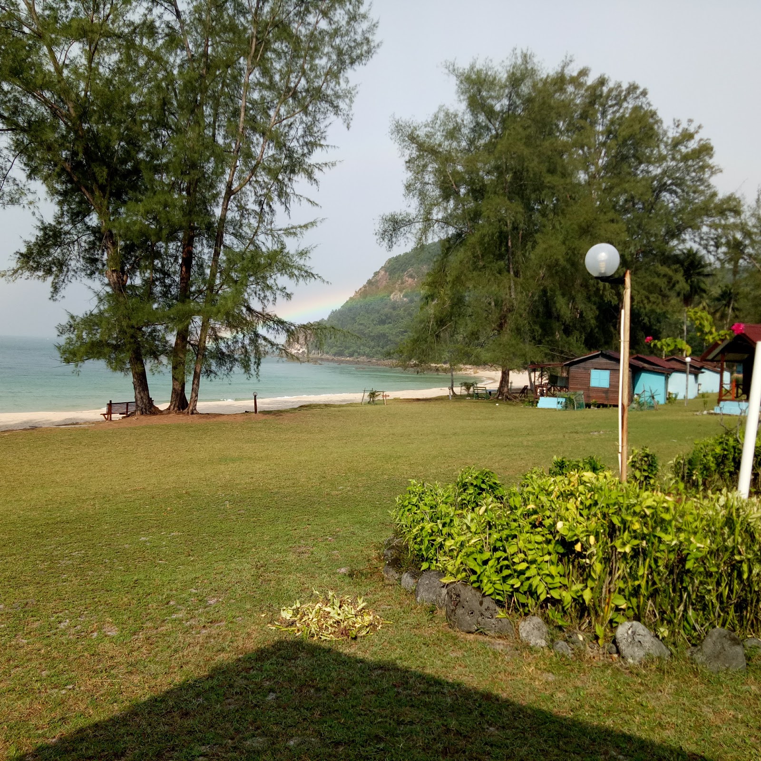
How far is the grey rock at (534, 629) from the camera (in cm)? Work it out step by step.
Endpoints: (534, 615), (534, 646)
Physical span ~ 22.1 cm
Apparent span = 646 - 615 = 31 px
Focal length ~ 590 px
Distance = focal length * physical span / apparent span = 590 * 22.1 / 31 = 420.6 cm
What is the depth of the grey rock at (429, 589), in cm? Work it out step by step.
Endpoints: (431, 570), (431, 604)
Physical span ~ 28.5 cm
Apparent span = 604 - 570 = 34 px
Distance = focal length * physical span / apparent span = 590 * 28.5 / 34 = 494.6 cm
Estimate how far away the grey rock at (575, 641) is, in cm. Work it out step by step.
Endpoints: (566, 640), (586, 640)
Physical span ~ 13.9 cm
Apparent span = 586 - 566 = 20 px
Distance = focal length * physical span / apparent span = 590 * 13.9 / 20 = 410.1 cm
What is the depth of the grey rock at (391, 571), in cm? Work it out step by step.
Endpoints: (390, 562), (390, 581)
Physical span ~ 17.6 cm
Apparent span = 581 - 562 = 19 px
Distance = focal length * physical span / apparent span = 590 * 17.6 / 19 = 546.5 cm
